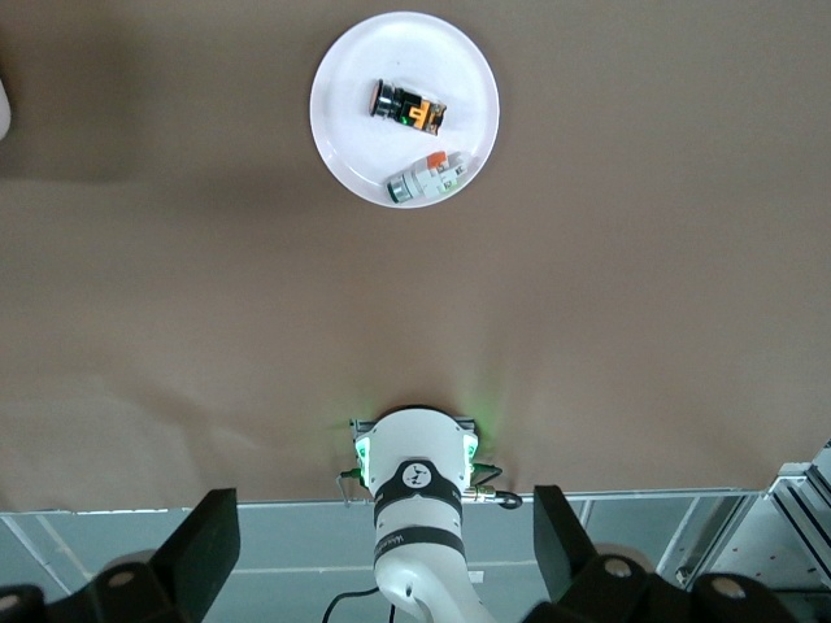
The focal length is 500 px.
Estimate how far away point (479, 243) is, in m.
0.586
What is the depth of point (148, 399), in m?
0.723
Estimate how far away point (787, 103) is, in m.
0.500
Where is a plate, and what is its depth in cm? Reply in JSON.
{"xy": [410, 51], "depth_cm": 46.1}
